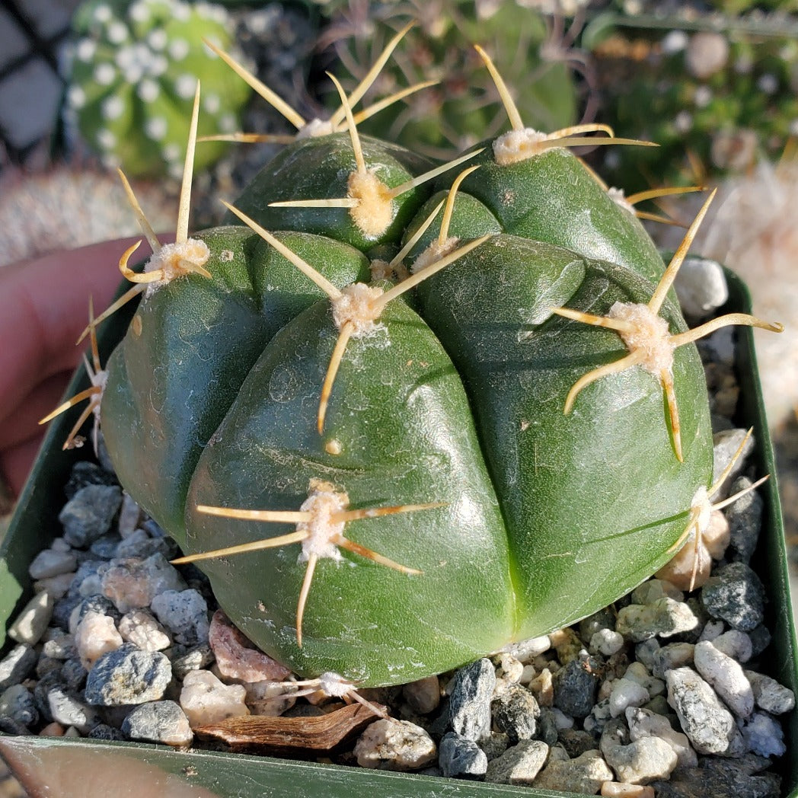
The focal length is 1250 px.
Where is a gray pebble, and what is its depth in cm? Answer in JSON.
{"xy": [655, 619], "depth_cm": 16.4}
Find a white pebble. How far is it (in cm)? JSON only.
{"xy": [725, 678], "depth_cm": 15.6}
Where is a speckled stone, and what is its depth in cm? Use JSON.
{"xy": [128, 677], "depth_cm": 15.8}
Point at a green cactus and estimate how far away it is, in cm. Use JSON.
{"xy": [416, 406], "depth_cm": 13.4}
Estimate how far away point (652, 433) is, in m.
0.138
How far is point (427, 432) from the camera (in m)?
0.134
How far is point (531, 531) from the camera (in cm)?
13.9
